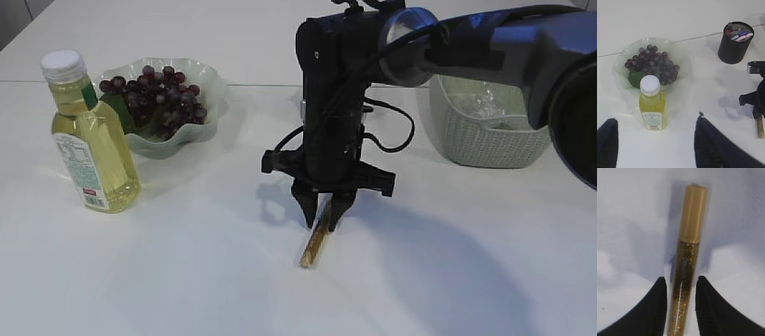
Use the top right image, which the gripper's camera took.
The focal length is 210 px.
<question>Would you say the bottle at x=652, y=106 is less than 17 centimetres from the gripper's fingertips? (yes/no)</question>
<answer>no</answer>
